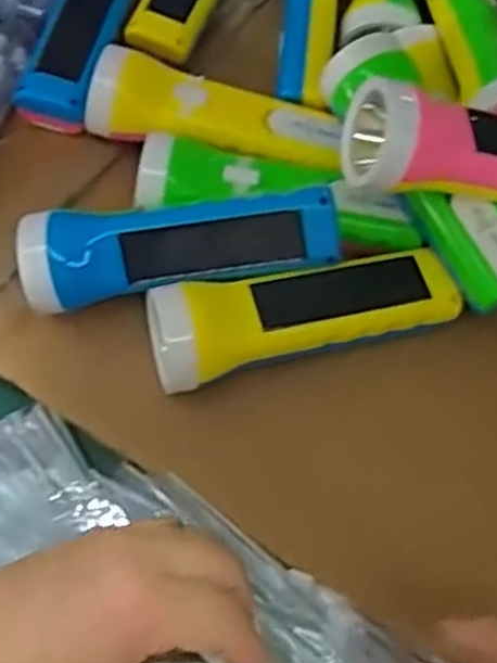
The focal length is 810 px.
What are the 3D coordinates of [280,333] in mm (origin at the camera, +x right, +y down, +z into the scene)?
(16, 1, 407)

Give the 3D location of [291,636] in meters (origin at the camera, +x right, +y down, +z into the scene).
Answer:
(0.019, 0.134, 0.374)

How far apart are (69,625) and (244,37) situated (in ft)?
1.304

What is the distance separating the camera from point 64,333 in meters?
0.447

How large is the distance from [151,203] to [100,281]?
5.0cm

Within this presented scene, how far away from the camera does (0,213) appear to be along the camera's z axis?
0.467 meters

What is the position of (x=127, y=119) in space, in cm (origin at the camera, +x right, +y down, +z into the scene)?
(-7.0, -12.3, 45.8)

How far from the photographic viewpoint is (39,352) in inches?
17.55

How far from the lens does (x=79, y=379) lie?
447mm

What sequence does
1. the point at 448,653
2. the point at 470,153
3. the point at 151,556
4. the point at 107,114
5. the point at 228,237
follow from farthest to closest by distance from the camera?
the point at 107,114 > the point at 228,237 > the point at 470,153 > the point at 151,556 > the point at 448,653

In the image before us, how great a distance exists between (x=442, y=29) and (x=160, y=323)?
245mm

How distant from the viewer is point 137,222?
0.415 meters

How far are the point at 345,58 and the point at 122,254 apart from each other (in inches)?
6.51

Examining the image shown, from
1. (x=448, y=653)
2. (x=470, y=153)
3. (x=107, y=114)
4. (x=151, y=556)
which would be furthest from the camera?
(x=107, y=114)

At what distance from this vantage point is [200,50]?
1.757ft

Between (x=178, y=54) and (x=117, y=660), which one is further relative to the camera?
(x=178, y=54)

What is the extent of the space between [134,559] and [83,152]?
0.859 ft

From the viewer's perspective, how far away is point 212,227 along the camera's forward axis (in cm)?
41.1

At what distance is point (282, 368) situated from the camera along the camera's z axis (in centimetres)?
44.7

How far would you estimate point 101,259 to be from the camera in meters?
0.418

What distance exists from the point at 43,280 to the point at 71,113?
0.117 metres

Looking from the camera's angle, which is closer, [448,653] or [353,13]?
[448,653]

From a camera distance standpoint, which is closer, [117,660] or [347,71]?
[117,660]
